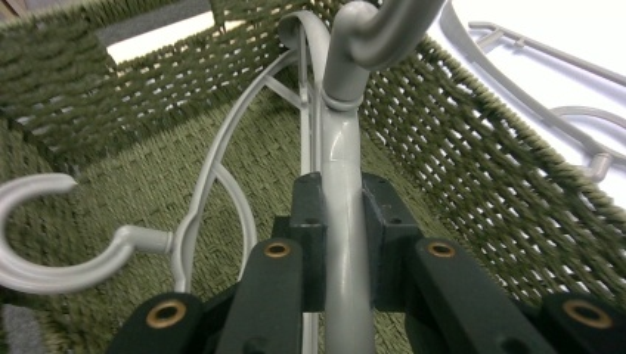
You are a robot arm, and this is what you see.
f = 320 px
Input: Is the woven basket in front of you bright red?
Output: No, the woven basket is olive green.
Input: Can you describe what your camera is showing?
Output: Your dark gripper is holding a grey plastic hanger over a green woven basket with another hanger in it, and there is more grey plastic on a white surface outside the basket.
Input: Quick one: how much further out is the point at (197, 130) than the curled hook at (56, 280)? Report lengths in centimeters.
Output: 15.4
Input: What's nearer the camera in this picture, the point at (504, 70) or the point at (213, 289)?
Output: point at (213, 289)
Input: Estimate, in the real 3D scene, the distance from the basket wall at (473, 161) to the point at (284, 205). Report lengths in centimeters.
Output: 14.2
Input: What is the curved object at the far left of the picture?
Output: It's the hook of a grey plastic hanger.
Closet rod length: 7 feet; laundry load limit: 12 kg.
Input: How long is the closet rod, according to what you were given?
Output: 7 feet
